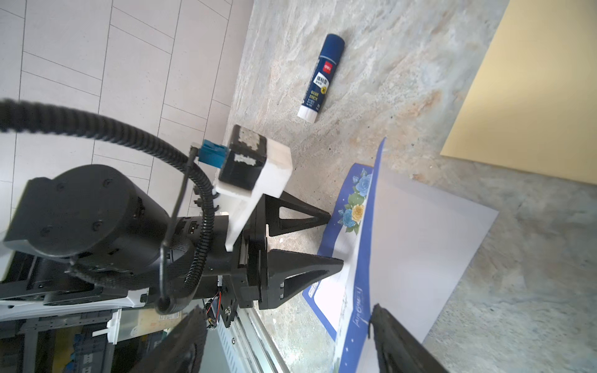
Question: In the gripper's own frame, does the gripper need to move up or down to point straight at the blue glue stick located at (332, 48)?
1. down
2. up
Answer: 2.

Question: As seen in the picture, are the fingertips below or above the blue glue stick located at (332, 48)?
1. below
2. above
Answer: 1.

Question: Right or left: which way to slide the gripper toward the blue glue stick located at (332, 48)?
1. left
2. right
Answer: 2.

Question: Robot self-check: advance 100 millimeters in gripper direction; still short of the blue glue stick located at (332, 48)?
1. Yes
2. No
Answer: 1.

